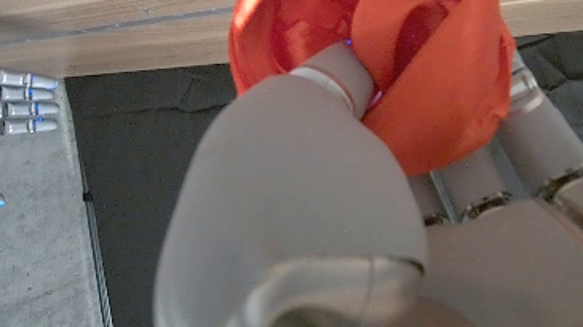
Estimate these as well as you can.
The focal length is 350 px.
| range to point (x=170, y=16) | 46.0 centimetres |
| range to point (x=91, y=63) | 73.0 centimetres |
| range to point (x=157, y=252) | 104.5 centimetres |
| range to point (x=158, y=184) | 99.2 centimetres |
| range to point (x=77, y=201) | 109.6 centimetres |
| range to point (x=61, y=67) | 77.5 centimetres |
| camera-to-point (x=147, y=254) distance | 106.0 centimetres |
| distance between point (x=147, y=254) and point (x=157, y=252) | 3.4 centimetres |
